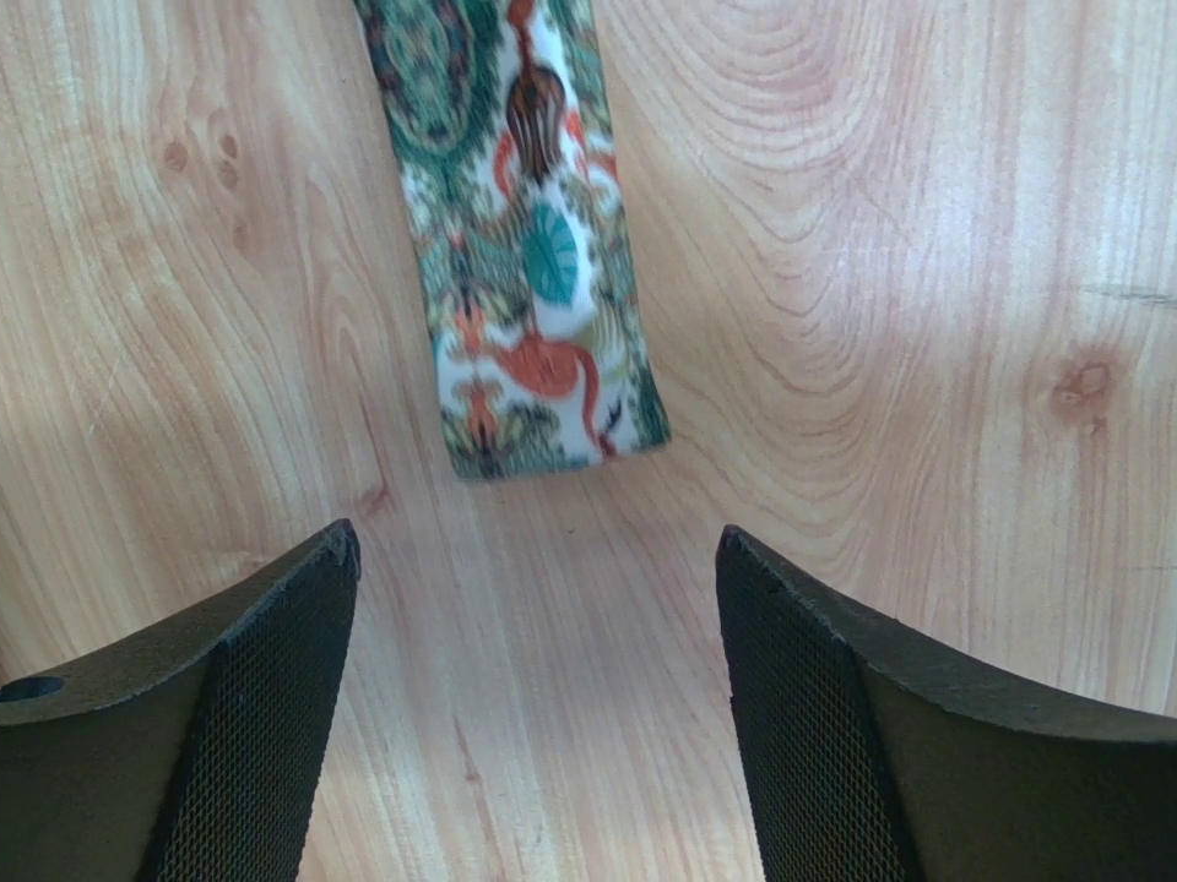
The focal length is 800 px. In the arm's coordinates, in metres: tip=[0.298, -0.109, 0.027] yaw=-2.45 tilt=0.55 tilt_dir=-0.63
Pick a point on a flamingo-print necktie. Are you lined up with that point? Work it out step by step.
Flamingo-print necktie: pixel (484, 63)
Going straight down, the gripper lands at: (553, 505)
Offset right in the image ≈ -0.010 m
Offset up in the image ≈ 0.084 m
Image right, in the arm's axes = (cos(yaw), sin(yaw)) = (cos(-2.45), sin(-2.45)) = (-0.770, -0.638)
Image up, in the arm's axes = (-sin(yaw), cos(yaw)) = (0.638, -0.770)
Move = offset right × image right + offset up × image up = -0.010 × (-0.770, -0.638) + 0.084 × (0.638, -0.770) = (0.061, -0.058) m
Target = tip + move = (0.298, -0.109) + (0.061, -0.058) = (0.359, -0.167) m
Length of the move = √(0.061² + (-0.058)²) = 0.084 m
Lined up (within 0.02 m)? 0.084 ≥ 0.02, so no
